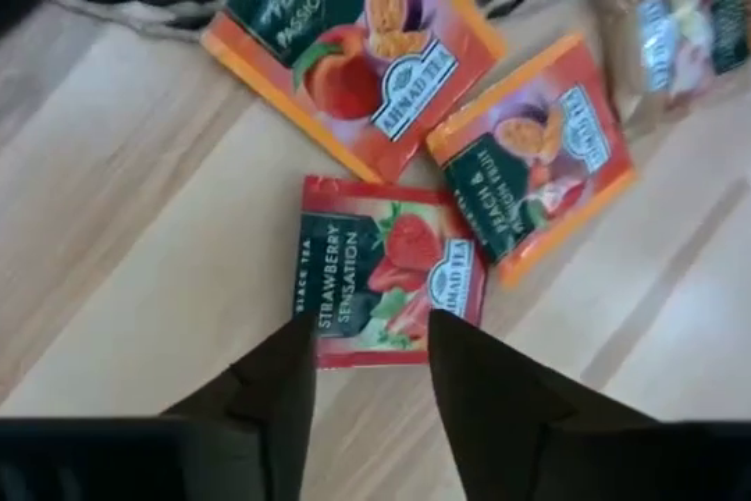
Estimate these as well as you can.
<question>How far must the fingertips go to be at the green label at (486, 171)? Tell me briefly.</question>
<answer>From the fingertips, the distance to the green label at (486, 171) comes to 8.3 centimeters.</answer>
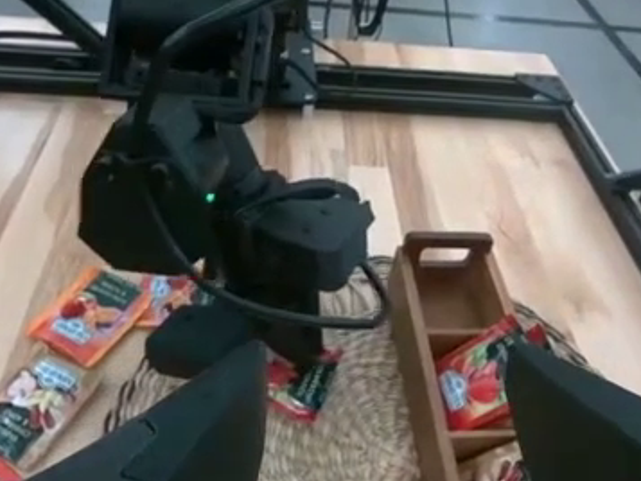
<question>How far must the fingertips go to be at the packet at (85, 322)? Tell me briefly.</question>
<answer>From the fingertips, the distance to the packet at (85, 322) comes to 38.7 centimeters.</answer>
